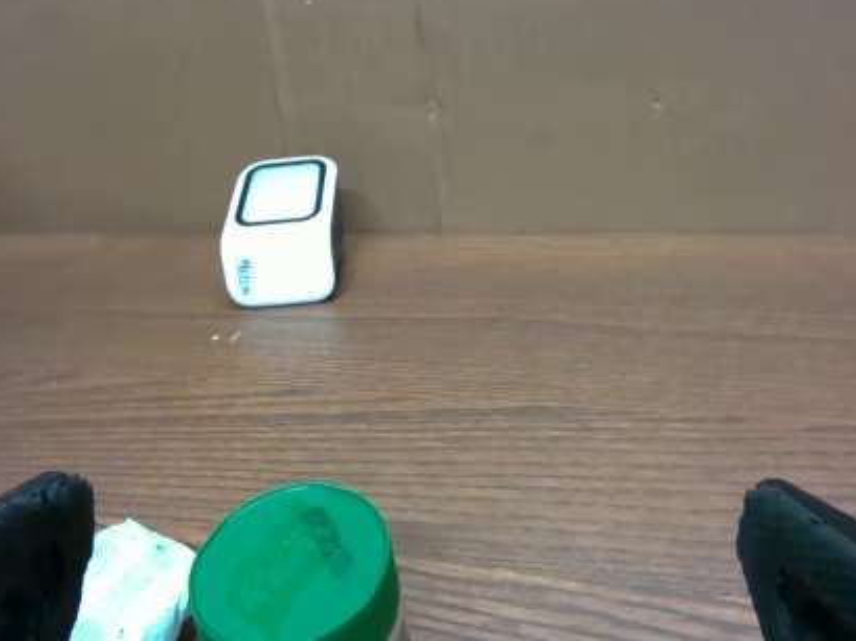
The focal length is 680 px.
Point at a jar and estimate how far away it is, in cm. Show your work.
Position in the image: (291, 581)
Edge pixels: (193, 562), (394, 562)
Apparent span = 394 − 193 = 201 px
Actual span ≈ 6.6 cm
Depth = focal length × actual span / apparent span = 680 × 6.6 / 201 = 22.3 cm
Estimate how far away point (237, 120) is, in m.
0.668
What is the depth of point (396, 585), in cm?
22.0
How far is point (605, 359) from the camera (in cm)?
43.8
